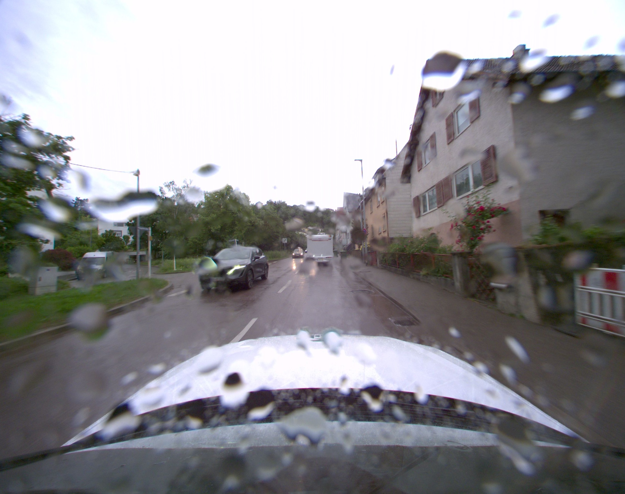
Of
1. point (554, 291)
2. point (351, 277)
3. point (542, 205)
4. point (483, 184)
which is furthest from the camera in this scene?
point (351, 277)

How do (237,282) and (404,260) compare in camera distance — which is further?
(404,260)

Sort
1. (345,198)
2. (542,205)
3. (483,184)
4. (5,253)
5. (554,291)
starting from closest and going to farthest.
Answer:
(554,291), (542,205), (483,184), (5,253), (345,198)

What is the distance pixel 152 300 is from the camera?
285 inches

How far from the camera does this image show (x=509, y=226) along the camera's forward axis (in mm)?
7640

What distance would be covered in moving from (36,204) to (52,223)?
1878 mm

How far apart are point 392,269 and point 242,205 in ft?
113

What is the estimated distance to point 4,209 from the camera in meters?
9.06

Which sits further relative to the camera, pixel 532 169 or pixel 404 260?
pixel 404 260

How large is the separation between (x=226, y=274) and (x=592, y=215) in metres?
12.1

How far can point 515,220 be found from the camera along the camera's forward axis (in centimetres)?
741

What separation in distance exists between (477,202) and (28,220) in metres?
18.3

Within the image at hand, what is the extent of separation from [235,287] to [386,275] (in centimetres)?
688

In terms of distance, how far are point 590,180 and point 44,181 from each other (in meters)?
22.8

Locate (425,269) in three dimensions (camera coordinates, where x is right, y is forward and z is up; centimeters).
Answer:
(396, 853, -85)

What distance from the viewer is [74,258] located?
86.9 ft

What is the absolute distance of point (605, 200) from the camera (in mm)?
7194

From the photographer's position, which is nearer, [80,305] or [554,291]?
[554,291]

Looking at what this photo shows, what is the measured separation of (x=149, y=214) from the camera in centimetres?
4862

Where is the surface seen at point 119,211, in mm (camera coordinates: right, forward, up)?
(-62194, 73858, 10685)

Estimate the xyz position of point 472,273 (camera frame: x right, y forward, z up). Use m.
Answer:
(4.08, 6.14, -0.73)

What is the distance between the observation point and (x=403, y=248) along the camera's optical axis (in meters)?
11.1

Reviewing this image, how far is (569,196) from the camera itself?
7.24 metres
